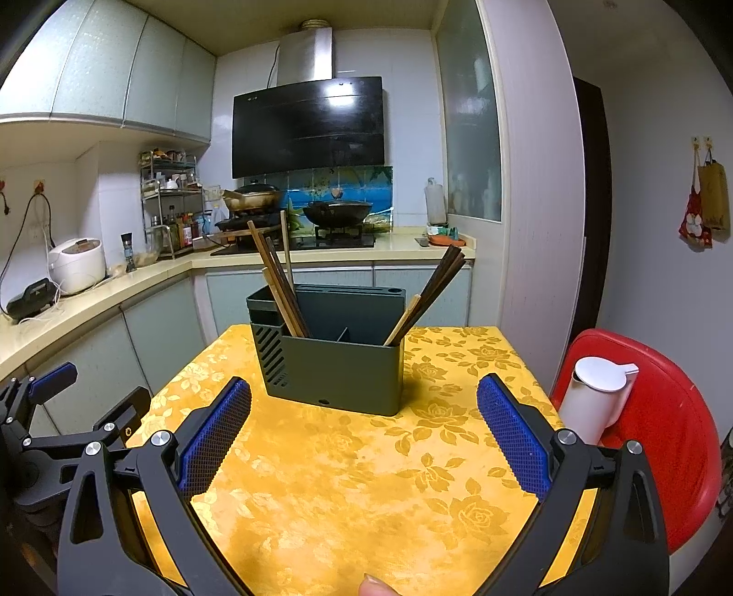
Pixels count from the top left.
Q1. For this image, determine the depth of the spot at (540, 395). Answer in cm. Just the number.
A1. 37.0

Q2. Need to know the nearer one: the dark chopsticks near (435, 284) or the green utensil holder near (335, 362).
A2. dark chopsticks

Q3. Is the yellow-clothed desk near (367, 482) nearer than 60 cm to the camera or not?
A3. yes

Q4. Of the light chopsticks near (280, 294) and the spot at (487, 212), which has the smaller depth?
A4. light chopsticks near (280, 294)

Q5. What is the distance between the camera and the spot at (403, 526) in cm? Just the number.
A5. 20.7

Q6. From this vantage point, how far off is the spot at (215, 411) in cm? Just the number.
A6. 8.5

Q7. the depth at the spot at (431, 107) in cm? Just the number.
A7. 130.1

